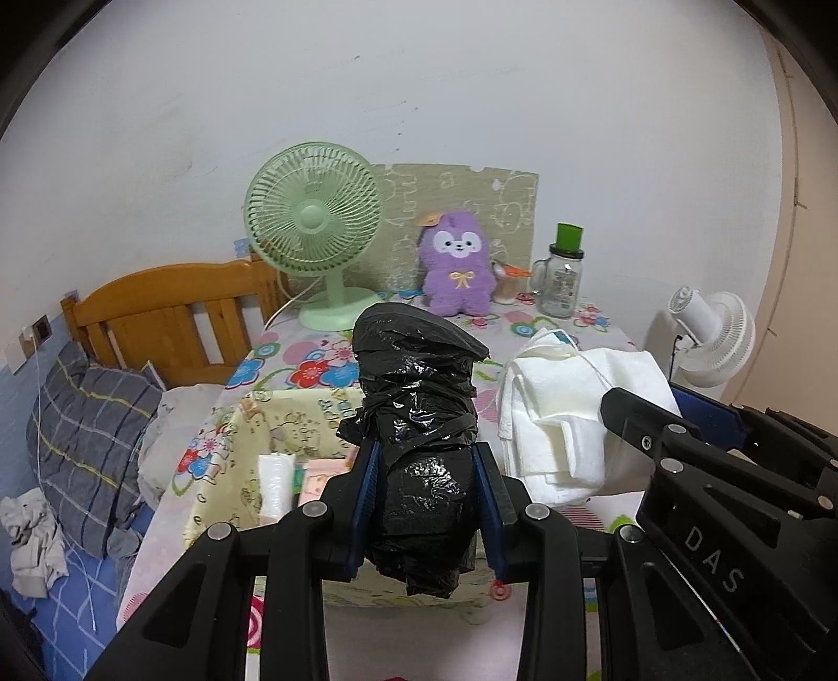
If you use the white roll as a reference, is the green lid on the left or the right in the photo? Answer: right
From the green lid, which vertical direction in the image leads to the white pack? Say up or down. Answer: down
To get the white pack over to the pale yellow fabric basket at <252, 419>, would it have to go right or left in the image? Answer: left
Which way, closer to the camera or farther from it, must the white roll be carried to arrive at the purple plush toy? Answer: farther
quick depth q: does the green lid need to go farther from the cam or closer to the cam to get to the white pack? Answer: closer
